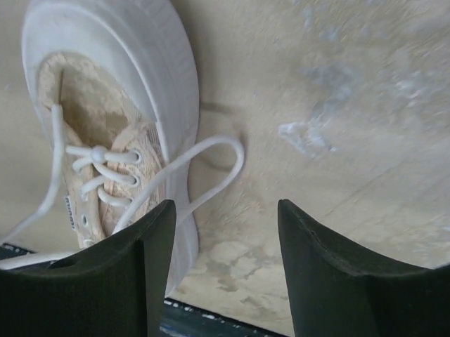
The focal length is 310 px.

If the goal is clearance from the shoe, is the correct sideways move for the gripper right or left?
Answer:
right
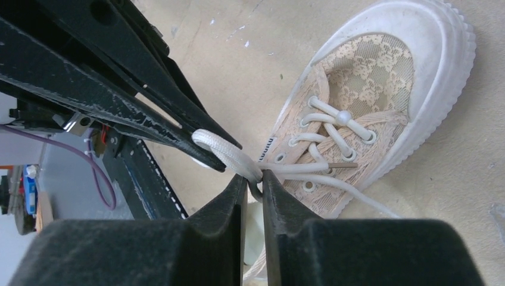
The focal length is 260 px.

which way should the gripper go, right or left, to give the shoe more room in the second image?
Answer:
left
